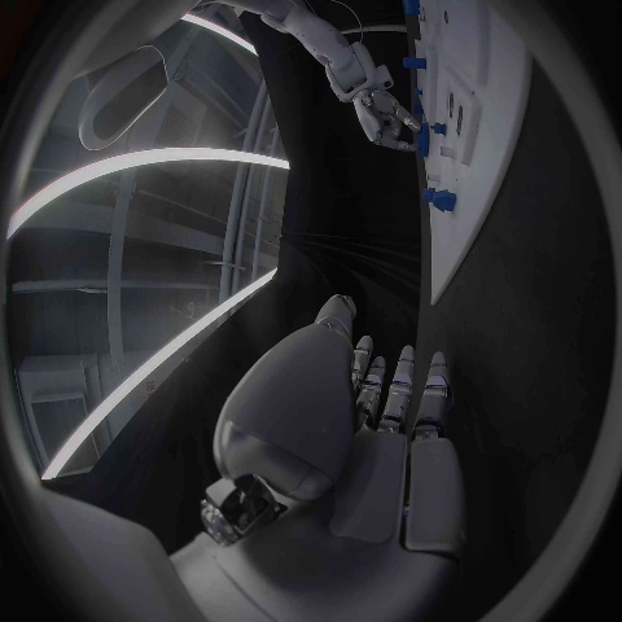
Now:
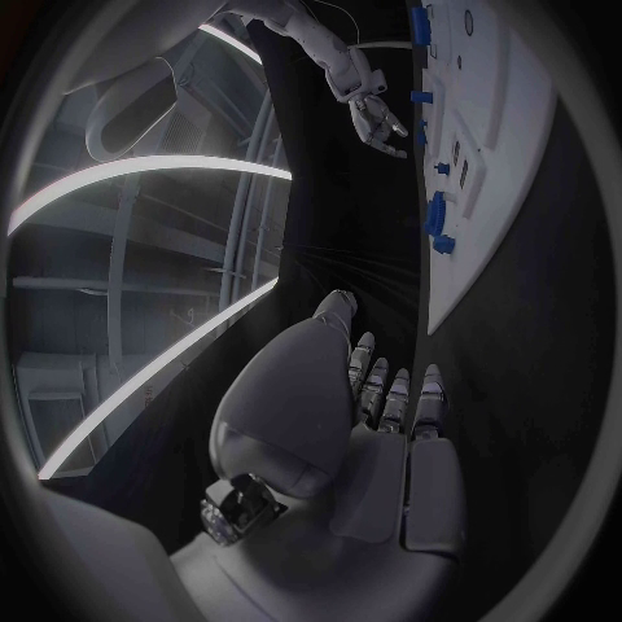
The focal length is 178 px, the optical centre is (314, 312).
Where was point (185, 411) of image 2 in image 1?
[185, 403]
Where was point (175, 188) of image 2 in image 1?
[172, 182]
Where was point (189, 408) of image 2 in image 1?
[189, 400]
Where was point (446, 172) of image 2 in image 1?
[443, 132]
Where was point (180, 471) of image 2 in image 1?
[180, 463]
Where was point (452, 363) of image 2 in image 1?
[461, 326]
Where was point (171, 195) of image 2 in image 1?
[168, 189]
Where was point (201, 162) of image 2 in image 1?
[197, 154]
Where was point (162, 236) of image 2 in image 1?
[160, 231]
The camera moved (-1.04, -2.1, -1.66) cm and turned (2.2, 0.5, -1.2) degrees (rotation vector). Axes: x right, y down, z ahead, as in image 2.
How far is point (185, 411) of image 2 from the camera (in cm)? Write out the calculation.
Same point in image 1: (185, 403)
Lens distortion: too large to triangulate
Depth ≈ 66.6 cm
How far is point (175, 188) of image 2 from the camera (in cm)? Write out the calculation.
Same point in image 1: (172, 182)
Lens distortion: too large to triangulate
Depth ≈ 158.4 cm
